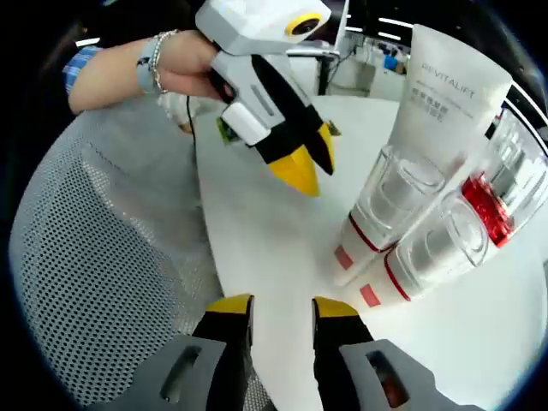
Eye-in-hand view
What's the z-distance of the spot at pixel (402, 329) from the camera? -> Approximately 11.7 centimeters.
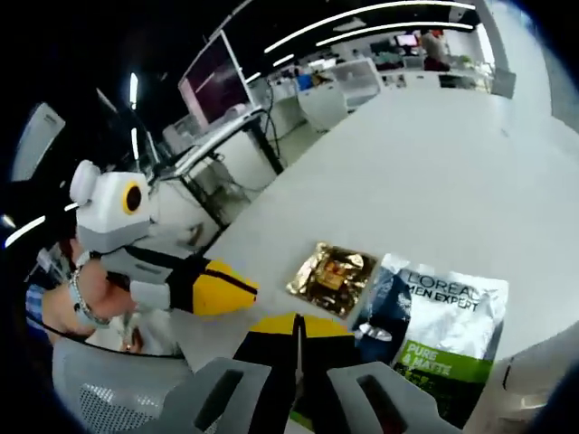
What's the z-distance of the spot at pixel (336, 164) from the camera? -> Approximately 31.5 centimeters.
